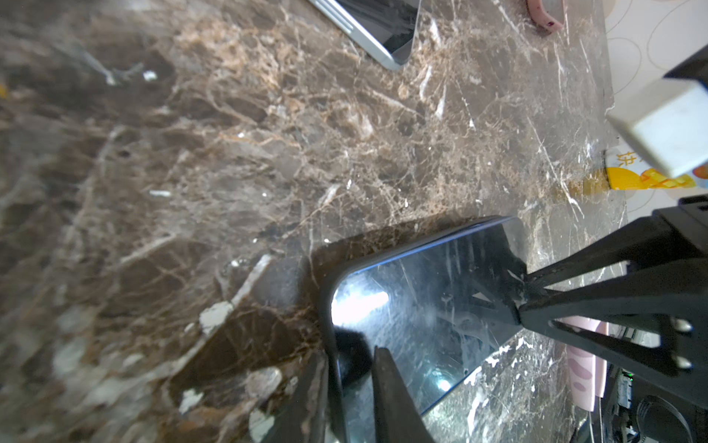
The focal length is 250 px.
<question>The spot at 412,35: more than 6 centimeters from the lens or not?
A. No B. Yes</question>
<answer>B.</answer>
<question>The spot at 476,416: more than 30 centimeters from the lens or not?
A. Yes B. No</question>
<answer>B.</answer>
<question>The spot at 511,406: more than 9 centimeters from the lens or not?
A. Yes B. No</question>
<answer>A.</answer>
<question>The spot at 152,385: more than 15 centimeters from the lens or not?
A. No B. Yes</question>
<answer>A.</answer>
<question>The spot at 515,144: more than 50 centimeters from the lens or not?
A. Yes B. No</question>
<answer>B.</answer>
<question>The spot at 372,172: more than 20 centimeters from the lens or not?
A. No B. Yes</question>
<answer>A.</answer>
